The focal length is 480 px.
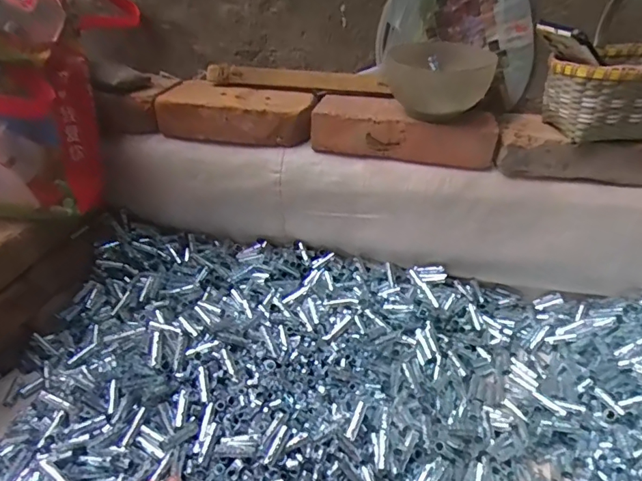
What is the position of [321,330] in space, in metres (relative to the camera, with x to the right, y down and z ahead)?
(0.000, 0.112, 0.600)

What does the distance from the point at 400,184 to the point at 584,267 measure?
28.0 cm

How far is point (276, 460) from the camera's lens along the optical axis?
1.498ft

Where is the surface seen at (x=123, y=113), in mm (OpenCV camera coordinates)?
(-281, -181, 685)

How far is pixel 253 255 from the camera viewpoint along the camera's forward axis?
74.6 cm

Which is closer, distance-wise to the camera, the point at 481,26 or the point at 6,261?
the point at 6,261

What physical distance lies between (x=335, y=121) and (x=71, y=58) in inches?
14.55

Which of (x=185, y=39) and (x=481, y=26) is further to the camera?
(x=185, y=39)

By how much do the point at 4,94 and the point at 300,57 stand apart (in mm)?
384

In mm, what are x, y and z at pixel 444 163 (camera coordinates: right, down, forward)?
(162, -101, 633)

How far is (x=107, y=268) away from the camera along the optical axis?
696mm

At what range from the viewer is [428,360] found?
595 mm

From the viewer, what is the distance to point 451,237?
0.67 m

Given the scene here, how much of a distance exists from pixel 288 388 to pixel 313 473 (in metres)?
0.09

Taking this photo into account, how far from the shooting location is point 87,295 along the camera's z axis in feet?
2.21

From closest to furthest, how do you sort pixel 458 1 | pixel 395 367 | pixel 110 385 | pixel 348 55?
pixel 110 385 → pixel 395 367 → pixel 458 1 → pixel 348 55

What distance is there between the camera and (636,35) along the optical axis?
23.45 inches

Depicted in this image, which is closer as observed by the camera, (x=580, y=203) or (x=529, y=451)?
(x=529, y=451)

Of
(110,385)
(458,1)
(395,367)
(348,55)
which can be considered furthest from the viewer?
(348,55)

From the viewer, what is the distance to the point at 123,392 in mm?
495

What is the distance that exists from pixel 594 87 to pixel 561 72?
41 mm

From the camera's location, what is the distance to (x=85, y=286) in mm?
683

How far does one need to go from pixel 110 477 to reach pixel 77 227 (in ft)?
1.17
